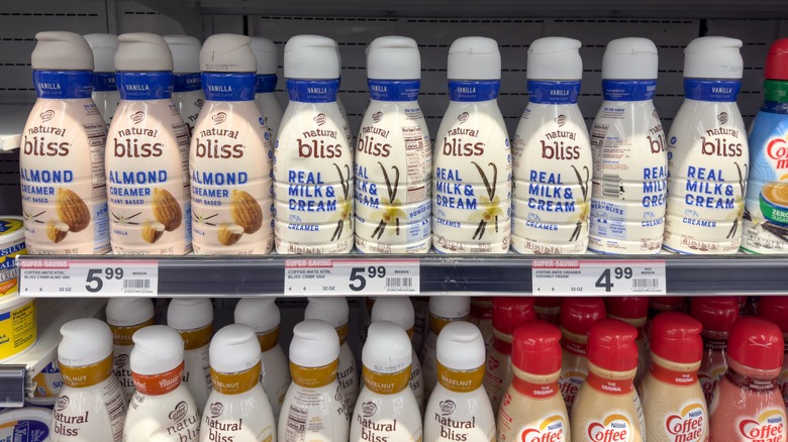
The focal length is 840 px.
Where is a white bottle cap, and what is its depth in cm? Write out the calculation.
Position in the image: (713, 59)
Opposite edges: (684, 59), (741, 58)
Apparent span = sqrt((741 - 684)**2 + (59 - 58)**2) = 57 px
Real span ~ 6.0 cm
Distance = focal length * real span / apparent span = 840 * 6.0 / 57 = 88.4 cm
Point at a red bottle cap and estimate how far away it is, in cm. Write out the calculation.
Position in the image: (536, 347)
Opposite edges: (532, 321), (542, 374)
Apparent span = sqrt((542 - 532)**2 + (374 - 321)**2) = 54 px
Real span ~ 6.0 cm
Distance = focal length * real span / apparent span = 840 * 6.0 / 54 = 93.3 cm
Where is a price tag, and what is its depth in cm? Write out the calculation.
Position in the image: (88, 278)
Opposite edges: (19, 278), (158, 278)
Apparent span = 158 - 19 = 139 px
Real span ~ 14.2 cm
Distance = focal length * real span / apparent span = 840 * 14.2 / 139 = 85.8 cm
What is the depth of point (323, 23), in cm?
118.7
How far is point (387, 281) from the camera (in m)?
0.871
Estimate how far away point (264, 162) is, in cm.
88.9
